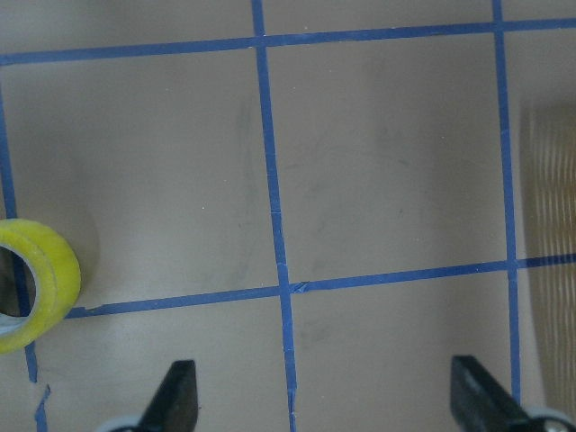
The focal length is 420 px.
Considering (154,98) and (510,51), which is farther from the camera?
(510,51)

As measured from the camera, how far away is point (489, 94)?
41.7 cm

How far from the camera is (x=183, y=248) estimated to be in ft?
1.322

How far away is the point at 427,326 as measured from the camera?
432 millimetres

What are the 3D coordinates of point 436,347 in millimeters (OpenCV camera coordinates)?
(152, 137, 434)

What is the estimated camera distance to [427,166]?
1.370ft

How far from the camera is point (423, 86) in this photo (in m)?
0.410

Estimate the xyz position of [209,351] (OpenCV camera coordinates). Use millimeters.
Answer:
(-80, 134, 413)

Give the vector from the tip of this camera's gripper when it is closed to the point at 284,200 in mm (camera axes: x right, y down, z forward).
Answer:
(-17, -73, 248)

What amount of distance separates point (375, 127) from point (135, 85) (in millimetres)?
230

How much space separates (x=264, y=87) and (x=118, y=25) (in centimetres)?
14.3

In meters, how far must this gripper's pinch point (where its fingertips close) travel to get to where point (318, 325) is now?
0.267

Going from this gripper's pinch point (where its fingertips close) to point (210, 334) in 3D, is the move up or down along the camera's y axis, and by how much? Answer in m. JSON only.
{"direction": "down", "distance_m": 0.059}

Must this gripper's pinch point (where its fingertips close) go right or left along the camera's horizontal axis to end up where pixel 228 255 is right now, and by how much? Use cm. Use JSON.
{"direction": "left", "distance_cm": 7.2}

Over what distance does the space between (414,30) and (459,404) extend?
366 mm

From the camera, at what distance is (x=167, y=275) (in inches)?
15.90

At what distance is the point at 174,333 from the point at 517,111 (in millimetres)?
408

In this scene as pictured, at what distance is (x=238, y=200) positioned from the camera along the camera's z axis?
0.404 m

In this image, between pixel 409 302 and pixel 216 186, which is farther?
pixel 409 302

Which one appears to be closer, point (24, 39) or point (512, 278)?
point (24, 39)

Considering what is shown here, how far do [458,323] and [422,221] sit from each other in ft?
0.375

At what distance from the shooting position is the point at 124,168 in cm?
39.2

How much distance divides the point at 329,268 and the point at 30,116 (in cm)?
31.4

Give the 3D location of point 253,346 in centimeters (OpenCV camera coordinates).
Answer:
(-3.6, 12.9, 41.7)

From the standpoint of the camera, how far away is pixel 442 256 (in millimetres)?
427
